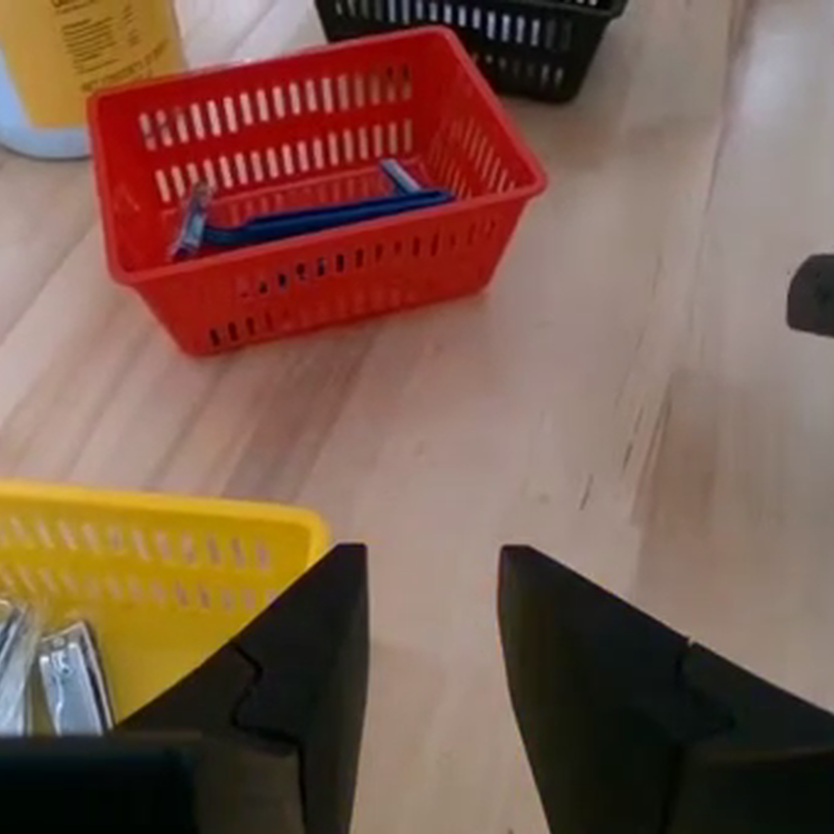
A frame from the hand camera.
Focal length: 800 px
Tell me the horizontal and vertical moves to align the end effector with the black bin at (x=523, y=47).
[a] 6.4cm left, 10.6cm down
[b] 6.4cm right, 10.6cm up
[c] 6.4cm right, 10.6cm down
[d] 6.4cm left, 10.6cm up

b

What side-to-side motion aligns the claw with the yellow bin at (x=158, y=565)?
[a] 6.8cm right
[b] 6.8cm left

b

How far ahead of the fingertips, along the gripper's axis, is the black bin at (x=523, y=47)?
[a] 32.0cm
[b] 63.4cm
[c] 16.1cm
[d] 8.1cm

a

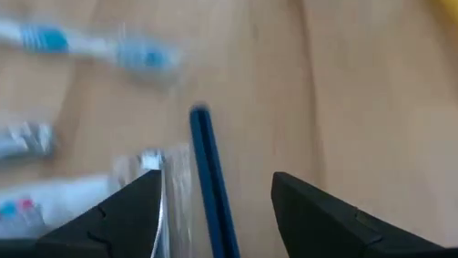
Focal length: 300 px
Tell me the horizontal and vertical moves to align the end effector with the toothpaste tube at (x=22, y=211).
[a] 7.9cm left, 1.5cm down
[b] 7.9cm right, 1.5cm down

a

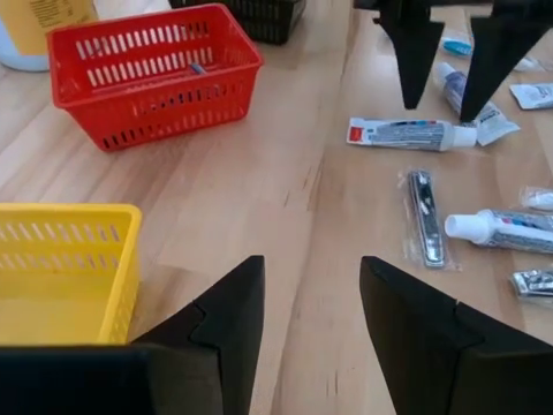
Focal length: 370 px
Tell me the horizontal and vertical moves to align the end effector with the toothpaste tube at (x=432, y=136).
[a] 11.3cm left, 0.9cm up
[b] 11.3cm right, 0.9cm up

b

